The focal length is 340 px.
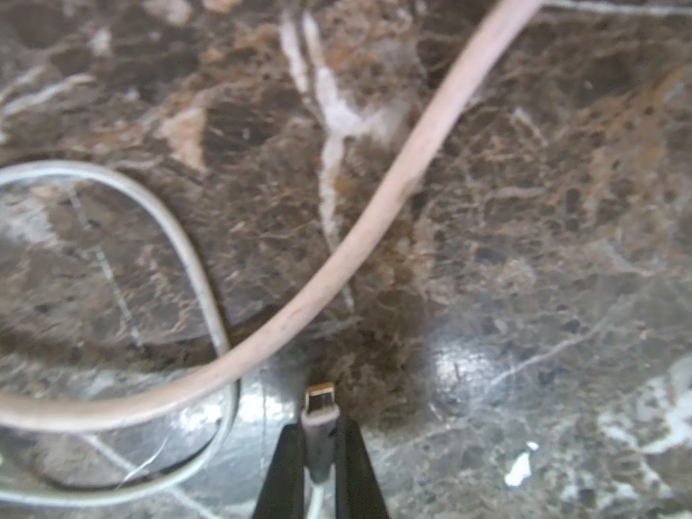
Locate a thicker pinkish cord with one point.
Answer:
(334,273)

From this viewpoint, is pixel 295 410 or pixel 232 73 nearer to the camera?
pixel 232 73

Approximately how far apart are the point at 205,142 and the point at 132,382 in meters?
0.07

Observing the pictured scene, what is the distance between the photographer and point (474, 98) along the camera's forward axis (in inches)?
3.28

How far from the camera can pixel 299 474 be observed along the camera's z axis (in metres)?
0.07

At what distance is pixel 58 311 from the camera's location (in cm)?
9.7

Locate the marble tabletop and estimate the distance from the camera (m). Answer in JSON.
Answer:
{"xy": [572, 207], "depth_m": 0.089}

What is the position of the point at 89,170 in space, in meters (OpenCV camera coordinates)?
(-0.071, -0.023, 0.088)

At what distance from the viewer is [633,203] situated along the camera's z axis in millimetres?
89

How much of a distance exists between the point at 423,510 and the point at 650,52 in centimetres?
12.9

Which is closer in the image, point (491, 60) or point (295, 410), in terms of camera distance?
point (491, 60)

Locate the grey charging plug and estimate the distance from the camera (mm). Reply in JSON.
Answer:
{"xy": [321, 411], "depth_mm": 93}

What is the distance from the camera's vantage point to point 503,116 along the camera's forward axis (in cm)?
8.4

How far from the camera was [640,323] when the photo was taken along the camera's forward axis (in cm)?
9.6

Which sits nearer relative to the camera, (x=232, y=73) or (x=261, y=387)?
(x=232, y=73)

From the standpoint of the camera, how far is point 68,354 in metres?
0.10

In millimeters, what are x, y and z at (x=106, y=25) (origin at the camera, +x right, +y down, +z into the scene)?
(-61, -55, 79)

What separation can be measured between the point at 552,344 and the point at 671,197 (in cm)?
4.3

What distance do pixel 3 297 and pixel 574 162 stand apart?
0.16m

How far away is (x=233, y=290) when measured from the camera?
0.312 ft
